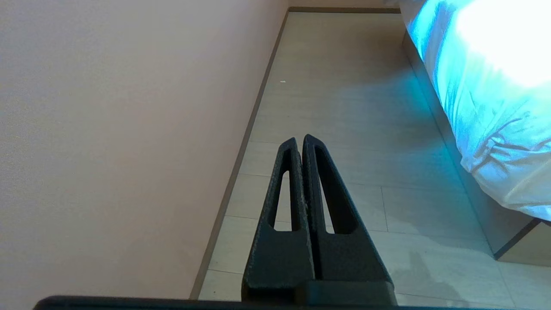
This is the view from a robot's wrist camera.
Prompt: Along the viewing direction, how far away is the surface at <401, 100> (m)?
Response: 1.440 m.

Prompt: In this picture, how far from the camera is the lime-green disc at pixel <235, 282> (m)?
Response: This image doesn't seem to have a lime-green disc in it.

Prompt: Is the surface at <449, 54> or is the surface at <121, 196> the farther one from the camera?
Response: The surface at <449, 54>.

